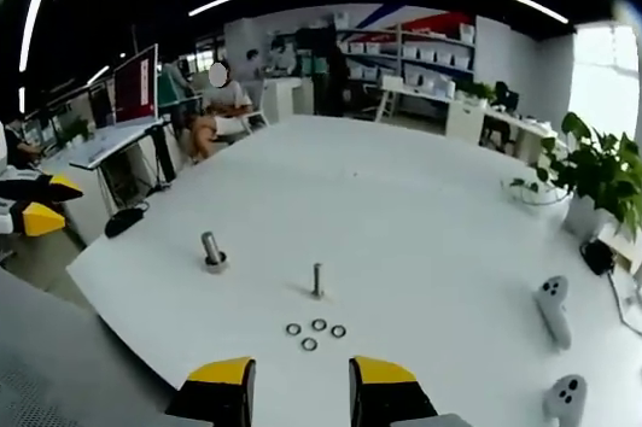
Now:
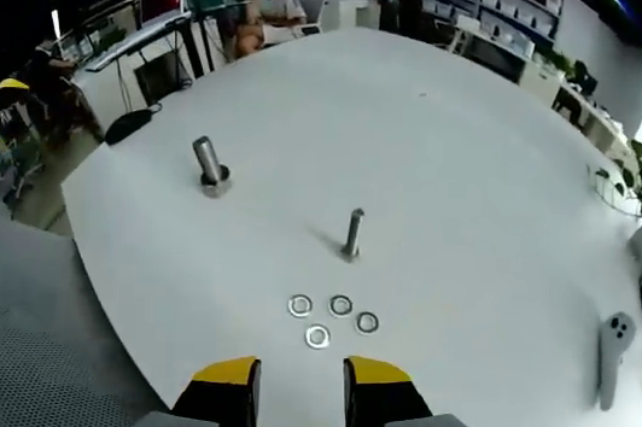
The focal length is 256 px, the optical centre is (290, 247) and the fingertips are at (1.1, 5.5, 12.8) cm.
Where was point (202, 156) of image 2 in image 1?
[207, 245]
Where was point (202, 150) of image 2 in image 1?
[208, 241]
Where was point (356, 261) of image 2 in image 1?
[323, 299]
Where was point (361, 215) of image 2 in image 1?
[320, 266]
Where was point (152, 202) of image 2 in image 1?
[167, 281]
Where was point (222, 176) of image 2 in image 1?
[221, 259]
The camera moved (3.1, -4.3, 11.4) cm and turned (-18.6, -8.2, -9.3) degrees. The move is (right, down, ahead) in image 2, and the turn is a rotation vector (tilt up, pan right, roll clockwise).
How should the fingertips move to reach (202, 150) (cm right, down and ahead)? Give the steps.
Same point in image 1: (208, 241)
Lens distortion: too large to triangulate
Estimated depth ≈ 22.4 cm
Right of the camera ≈ -8.5 cm
Down from the camera ≈ -9.4 cm
From the fingertips = (right, down, depth) - fingertips = (-8.5, -9.4, 22.4) - (1.1, 5.5, 12.8) = (-9.6, -14.9, 9.6) cm
Between the fingers? no
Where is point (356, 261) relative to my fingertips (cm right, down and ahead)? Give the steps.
Same point in image 1: (323, 299)
Lens distortion: small
With the camera's turn undone = (323, 299) rotated by (18.6, 8.2, 9.3) degrees = (358, 223)
Shift in y = 223 - 261 = -38 px
Pixels from centre = 223 - 247 = -24 px
Depth = (focal length * move down - pixels from centre * move ahead) / shift = (256 * (-4.3) - (-24) * 11.4) / (-38) = (-1100.8 - (-273.6)) / (-38) = -827.2 / (-38) = 21.8 cm
Right of the camera = (x - centre x) * depth / focal length = (356 - 290) * 21.8 / 256 = 5.6 cm
Down from the camera = (y - centre y) * depth / focal length = (261 - 247) * 21.8 / 256 = 1.2 cm
From the fingertips = (right, down, depth) - fingertips = (5.6, 1.2, 21.8) - (1.1, 5.5, 12.8) = (4.5, -4.3, 9.0) cm
Between the fingers? no
